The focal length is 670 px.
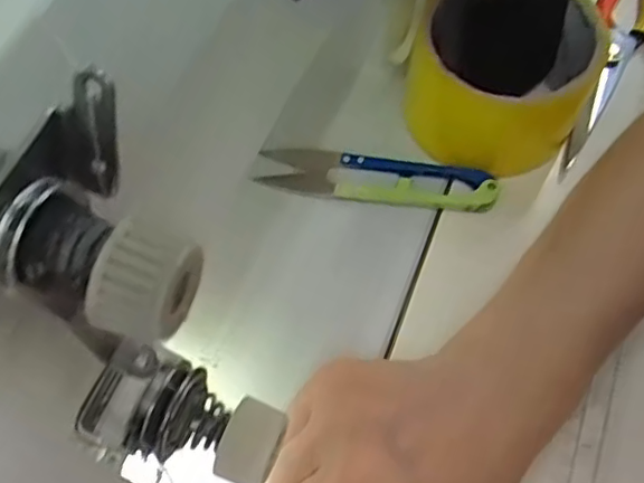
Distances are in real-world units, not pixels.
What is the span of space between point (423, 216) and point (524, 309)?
3.05 inches

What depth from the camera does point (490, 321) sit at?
266mm

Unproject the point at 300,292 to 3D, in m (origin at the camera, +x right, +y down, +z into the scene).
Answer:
(-0.010, 0.023, 0.307)

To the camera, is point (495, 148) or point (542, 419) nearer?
point (542, 419)

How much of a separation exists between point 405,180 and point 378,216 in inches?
0.86

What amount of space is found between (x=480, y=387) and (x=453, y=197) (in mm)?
105

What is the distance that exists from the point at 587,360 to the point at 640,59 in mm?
194

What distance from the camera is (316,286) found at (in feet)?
1.017

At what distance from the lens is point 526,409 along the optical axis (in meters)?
0.243

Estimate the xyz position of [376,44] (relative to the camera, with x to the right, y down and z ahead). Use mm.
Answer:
(28, -101, 342)

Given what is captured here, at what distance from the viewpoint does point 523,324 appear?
0.263 metres

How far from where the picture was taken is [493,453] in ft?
0.758

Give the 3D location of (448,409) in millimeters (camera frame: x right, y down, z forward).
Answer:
(45, 59, 235)

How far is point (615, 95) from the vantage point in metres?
0.351

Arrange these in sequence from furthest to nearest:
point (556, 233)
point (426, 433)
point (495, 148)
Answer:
point (495, 148), point (556, 233), point (426, 433)

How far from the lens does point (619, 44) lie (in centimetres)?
36.3

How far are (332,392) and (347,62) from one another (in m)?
0.185

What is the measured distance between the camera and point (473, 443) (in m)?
0.227

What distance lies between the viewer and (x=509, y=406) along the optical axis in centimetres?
24.1

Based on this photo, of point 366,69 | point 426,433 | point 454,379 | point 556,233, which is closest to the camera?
point 426,433

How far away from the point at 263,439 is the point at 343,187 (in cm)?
19.4

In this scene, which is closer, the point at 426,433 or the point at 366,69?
the point at 426,433

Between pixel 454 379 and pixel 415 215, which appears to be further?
pixel 415 215
